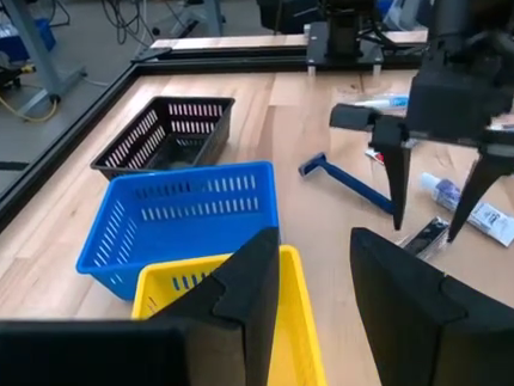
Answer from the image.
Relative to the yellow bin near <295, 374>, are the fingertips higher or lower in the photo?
Higher
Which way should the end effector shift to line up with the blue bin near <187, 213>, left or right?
Left
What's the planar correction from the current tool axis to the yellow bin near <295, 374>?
0.001m to the left, then 0.161m down
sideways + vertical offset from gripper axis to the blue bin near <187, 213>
0.105m to the left, then 0.107m down
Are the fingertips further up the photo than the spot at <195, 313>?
Yes
